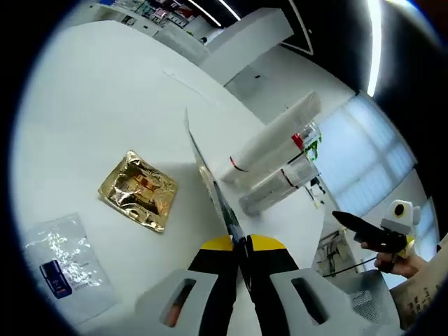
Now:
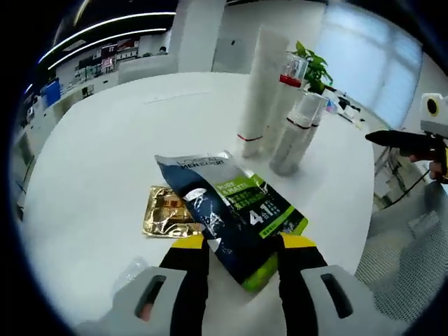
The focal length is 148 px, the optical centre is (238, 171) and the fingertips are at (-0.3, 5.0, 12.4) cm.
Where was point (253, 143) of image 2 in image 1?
[238, 172]
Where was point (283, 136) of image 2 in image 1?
[267, 182]
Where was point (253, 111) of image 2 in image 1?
[257, 147]
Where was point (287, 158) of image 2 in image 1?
[261, 201]
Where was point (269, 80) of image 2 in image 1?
[286, 132]
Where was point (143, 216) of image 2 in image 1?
[108, 174]
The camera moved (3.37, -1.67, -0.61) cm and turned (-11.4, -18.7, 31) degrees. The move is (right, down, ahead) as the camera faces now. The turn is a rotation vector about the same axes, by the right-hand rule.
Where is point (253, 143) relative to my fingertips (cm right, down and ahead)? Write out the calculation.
Same point in image 1: (238, 172)
Lens distortion: small
With the camera's turn undone = (238, 172) rotated by (11.4, 18.7, -31) degrees = (279, 129)
Disparity in x = 279 − 253 = 26 px
Pixels from centre = 279 − 238 = 41 px
Depth = (focal length × move right − pixels from centre × move ahead) ÷ disparity = (148 × 3.37 − 41 × (-0.61)) ÷ 26 = (498.76 − (-25.01)) ÷ 26 = 523.77 ÷ 26 = 20.1 cm
Right of the camera ≈ 2.0 cm
Down from the camera ≈ -4.0 cm
From the fingertips = (right, down, depth) − fingertips = (2.0, -4.0, 20.1) − (-0.3, 5.0, 12.4) = (2.3, -9.0, 7.7) cm
If I closed now, would that point be between the fingertips? no
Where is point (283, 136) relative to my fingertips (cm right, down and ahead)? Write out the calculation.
Same point in image 1: (267, 182)
Lens distortion: small
With the camera's turn undone = (267, 182) rotated by (11.4, 18.7, -31) degrees = (315, 120)
Disparity in x = 315 − 283 = 32 px
Pixels from centre = 315 − 238 = 77 px
Depth = (focal length × move right − pixels from centre × move ahead) ÷ disparity = (148 × 3.37 − 77 × (-0.61)) ÷ 32 = (498.76 − (-46.97)) ÷ 32 = 545.73 ÷ 32 = 17.1 cm
Right of the camera ≈ 5.5 cm
Down from the camera ≈ -4.4 cm
From the fingertips = (right, down, depth) − fingertips = (5.5, -4.4, 17.1) − (-0.3, 5.0, 12.4) = (5.8, -9.4, 4.7) cm
If I closed now, would that point be between the fingertips? no
